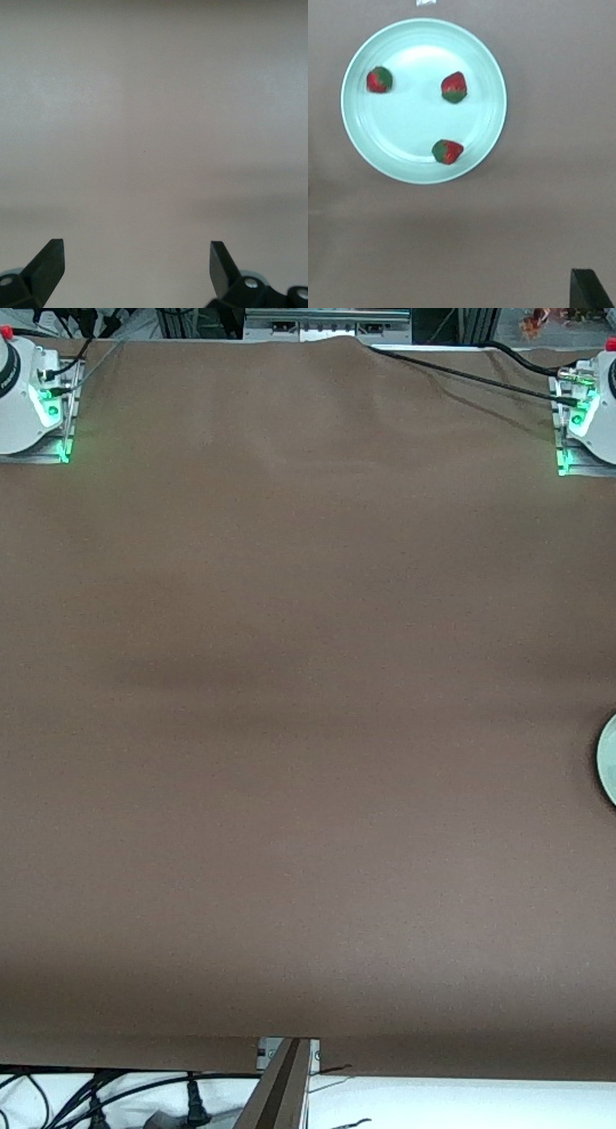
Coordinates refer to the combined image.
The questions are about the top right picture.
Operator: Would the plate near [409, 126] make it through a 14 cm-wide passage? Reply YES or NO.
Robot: NO.
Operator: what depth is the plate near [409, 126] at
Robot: 22.2 in.
